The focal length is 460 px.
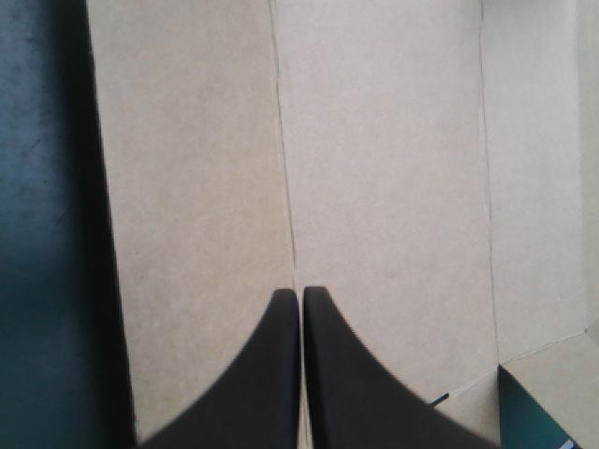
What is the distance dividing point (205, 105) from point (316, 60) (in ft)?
0.24

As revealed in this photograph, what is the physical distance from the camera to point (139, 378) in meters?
0.20

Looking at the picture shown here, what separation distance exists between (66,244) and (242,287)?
0.08 metres

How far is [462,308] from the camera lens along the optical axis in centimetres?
33.2

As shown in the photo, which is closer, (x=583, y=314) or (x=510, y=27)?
(x=510, y=27)

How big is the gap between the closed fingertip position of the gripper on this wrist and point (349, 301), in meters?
0.15

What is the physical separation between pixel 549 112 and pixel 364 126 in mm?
225

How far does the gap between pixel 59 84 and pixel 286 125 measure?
0.347ft

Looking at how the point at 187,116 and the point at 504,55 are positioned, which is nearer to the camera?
the point at 187,116

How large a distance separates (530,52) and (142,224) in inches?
13.56

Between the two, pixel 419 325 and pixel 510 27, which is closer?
pixel 419 325

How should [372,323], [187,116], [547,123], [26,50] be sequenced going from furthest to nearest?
[547,123] > [372,323] > [187,116] > [26,50]

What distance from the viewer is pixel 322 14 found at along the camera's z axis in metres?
0.25

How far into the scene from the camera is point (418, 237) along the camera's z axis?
303mm

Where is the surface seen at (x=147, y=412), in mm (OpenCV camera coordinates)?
(-63, 90, 198)

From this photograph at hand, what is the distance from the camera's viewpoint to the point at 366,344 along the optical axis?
0.28 m

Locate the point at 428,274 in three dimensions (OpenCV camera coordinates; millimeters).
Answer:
(88, 49, 309)

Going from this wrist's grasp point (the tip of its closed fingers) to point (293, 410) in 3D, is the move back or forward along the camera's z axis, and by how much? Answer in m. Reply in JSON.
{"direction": "back", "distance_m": 0.050}

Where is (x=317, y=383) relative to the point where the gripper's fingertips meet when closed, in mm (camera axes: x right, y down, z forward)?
(2, 0, -39)

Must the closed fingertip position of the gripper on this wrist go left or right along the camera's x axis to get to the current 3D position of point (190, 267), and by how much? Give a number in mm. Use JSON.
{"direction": "left", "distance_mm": 49}

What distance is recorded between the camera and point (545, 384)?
1.156 feet

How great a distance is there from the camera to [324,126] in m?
0.26

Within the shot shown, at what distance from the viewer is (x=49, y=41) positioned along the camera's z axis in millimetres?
175

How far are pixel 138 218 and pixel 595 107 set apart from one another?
458 millimetres

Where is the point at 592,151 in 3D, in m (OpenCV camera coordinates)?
(0.289, -0.049, 0.456)

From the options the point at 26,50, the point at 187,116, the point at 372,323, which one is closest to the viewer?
the point at 26,50

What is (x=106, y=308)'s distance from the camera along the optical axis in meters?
0.19
